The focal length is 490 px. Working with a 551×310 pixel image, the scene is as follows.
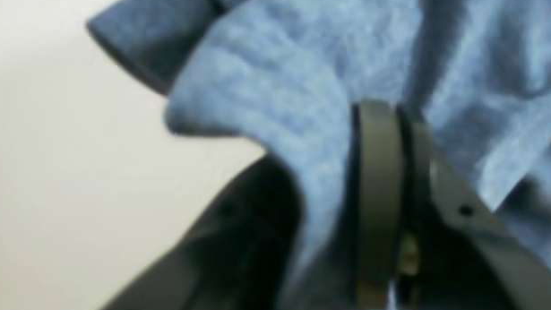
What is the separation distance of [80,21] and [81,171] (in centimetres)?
6.6

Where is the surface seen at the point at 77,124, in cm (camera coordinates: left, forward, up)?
(8.5, 23.3, 1.3)

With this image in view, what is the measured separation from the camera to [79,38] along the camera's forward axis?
0.743ft

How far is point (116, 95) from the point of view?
0.226m

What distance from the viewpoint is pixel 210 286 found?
0.238ft

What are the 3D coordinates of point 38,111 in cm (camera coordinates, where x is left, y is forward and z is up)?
(10.2, 23.6, 1.9)

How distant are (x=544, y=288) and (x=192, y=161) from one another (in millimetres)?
177

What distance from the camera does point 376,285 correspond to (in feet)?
0.305

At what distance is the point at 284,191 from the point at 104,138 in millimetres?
156

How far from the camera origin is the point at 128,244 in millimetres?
236

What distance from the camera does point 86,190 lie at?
9.31 inches

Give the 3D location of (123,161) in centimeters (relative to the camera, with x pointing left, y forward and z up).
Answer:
(6.6, 23.0, -0.3)

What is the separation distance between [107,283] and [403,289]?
18.0 centimetres

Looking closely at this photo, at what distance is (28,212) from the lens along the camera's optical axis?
0.245 m

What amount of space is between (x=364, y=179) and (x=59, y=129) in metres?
0.183

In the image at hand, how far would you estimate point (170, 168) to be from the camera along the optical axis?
0.226 meters

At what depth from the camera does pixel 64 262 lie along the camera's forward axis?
0.803 ft
